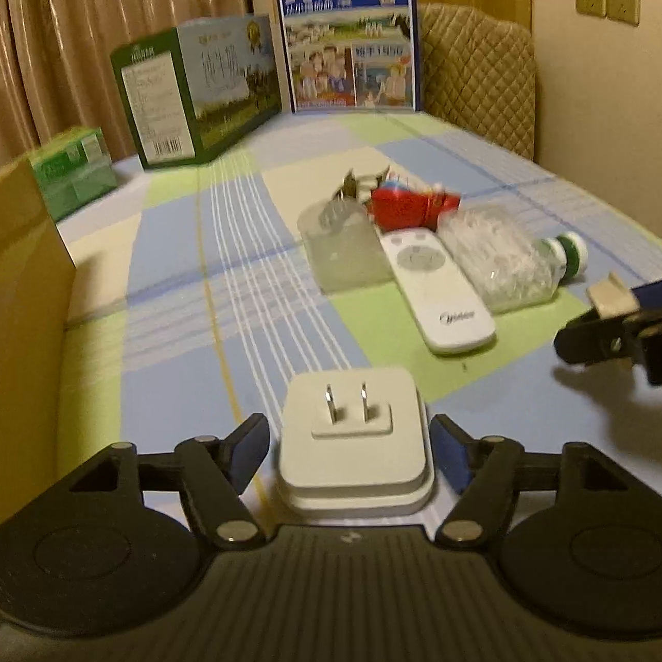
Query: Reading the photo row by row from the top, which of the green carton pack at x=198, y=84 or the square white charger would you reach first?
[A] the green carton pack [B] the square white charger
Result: A
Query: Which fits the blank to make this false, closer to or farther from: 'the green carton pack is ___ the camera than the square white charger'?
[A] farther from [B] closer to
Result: B
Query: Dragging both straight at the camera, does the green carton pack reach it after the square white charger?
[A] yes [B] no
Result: A
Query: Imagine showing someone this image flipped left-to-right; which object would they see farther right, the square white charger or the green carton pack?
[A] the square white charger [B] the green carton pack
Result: B
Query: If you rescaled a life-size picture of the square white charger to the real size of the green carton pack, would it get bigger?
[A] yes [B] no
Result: A
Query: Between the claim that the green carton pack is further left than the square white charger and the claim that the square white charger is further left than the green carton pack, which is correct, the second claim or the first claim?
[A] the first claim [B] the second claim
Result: A
